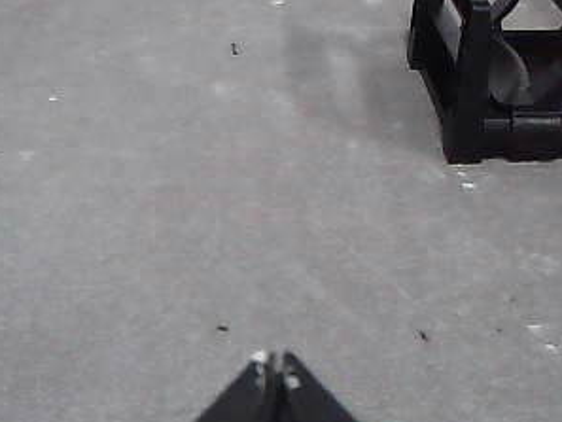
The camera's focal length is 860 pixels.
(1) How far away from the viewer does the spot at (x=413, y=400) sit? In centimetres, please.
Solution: 28.8 centimetres or so.
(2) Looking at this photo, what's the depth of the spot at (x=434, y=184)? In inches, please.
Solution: Its depth is about 15.6 inches.
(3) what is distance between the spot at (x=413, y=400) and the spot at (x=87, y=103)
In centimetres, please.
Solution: Approximately 25.1 centimetres.
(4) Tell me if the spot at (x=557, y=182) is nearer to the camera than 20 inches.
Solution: yes
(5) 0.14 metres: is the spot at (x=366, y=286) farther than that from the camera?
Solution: yes
